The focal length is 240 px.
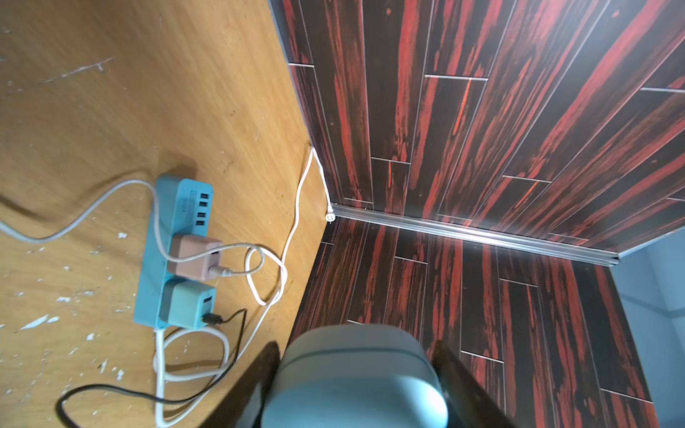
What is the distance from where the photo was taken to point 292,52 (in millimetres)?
468

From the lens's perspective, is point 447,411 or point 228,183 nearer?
point 447,411

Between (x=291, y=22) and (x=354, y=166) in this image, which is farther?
(x=354, y=166)

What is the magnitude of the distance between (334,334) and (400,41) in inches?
18.15

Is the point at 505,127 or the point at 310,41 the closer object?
the point at 310,41

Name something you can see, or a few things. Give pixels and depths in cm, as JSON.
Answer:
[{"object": "green adapter", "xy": [187, 303], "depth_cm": 24.9}, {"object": "pale blue earbud charging case", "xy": [356, 378], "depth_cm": 6.8}, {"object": "pink adapter", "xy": [190, 268], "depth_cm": 24.8}]

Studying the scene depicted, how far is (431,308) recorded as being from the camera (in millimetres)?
762

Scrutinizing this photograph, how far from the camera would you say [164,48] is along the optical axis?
25.0 cm

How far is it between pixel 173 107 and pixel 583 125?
2.180 ft

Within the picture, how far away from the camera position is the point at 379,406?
2.68 inches

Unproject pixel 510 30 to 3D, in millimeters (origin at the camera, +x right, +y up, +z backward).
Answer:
(237, 260, -356)

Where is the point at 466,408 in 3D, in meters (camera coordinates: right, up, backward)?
(0.031, -0.048, -0.064)

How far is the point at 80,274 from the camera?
210 millimetres

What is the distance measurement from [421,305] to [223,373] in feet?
1.865

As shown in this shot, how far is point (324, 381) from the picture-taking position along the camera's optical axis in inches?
2.66

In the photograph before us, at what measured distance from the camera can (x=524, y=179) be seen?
0.600 meters

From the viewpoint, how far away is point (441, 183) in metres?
0.686

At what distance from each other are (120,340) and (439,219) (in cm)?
82.4
